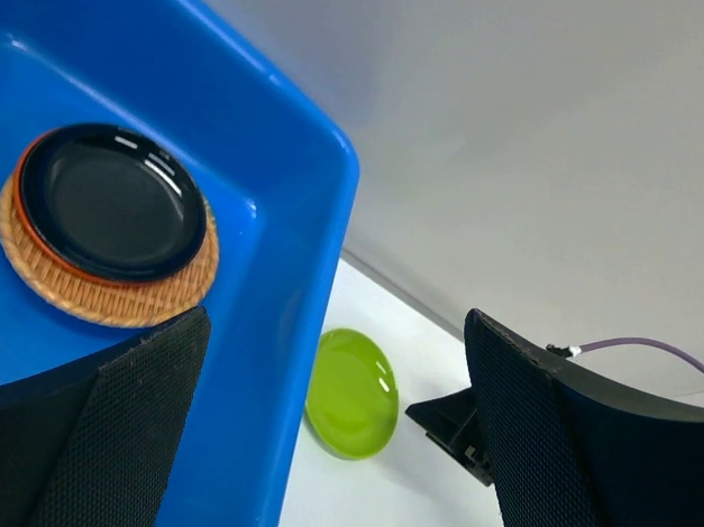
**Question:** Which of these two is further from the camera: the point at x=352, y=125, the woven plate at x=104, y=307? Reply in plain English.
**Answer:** Between the point at x=352, y=125 and the woven plate at x=104, y=307, the object deeper in the scene is the point at x=352, y=125.

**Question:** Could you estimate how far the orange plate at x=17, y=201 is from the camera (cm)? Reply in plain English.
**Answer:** The distance between the lens and the orange plate at x=17, y=201 is 31.7 centimetres.

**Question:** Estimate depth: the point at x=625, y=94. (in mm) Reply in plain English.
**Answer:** The range from the camera to the point at x=625, y=94 is 409 millimetres.

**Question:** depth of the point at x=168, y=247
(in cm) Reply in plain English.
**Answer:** The depth of the point at x=168, y=247 is 38.5 centimetres.

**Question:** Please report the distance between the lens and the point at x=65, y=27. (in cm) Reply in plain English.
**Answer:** The distance between the lens and the point at x=65, y=27 is 40.0 centimetres.

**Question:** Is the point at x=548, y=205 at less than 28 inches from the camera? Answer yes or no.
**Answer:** Yes

